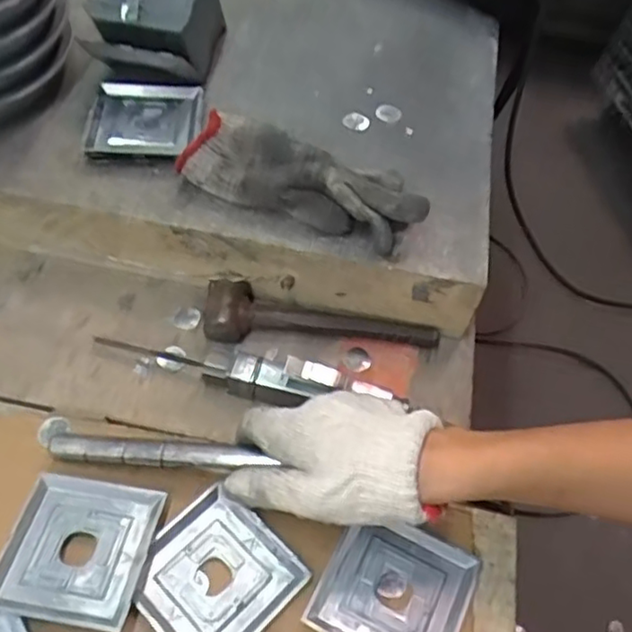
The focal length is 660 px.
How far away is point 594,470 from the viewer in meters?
0.39

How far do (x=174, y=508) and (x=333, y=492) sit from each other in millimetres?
126

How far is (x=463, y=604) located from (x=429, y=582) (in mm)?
25

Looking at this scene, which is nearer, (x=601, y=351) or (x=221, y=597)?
(x=221, y=597)

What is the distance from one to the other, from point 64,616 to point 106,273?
28.2cm

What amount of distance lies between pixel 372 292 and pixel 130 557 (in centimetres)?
25.9

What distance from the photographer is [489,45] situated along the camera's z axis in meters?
0.69

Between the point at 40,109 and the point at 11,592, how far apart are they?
0.41 m

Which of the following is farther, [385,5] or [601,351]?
[601,351]

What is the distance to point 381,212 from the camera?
48.8cm

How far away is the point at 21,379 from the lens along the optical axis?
50.7 cm

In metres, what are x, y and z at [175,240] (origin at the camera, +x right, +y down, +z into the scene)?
(-0.112, -0.061, 0.528)

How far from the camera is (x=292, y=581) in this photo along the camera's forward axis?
424 millimetres

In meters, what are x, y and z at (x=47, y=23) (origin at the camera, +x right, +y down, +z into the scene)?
(-0.223, -0.243, 0.549)

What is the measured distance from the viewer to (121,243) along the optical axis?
0.55 metres

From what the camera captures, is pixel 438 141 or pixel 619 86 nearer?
pixel 438 141

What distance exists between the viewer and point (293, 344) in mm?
541

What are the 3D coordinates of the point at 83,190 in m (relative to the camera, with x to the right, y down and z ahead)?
(-0.185, -0.100, 0.526)

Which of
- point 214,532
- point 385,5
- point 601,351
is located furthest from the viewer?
point 601,351

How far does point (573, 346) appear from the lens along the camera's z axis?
1.46 m

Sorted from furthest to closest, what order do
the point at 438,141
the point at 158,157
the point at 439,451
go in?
the point at 438,141
the point at 158,157
the point at 439,451

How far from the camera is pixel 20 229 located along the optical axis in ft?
1.83

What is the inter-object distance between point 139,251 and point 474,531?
0.34 m
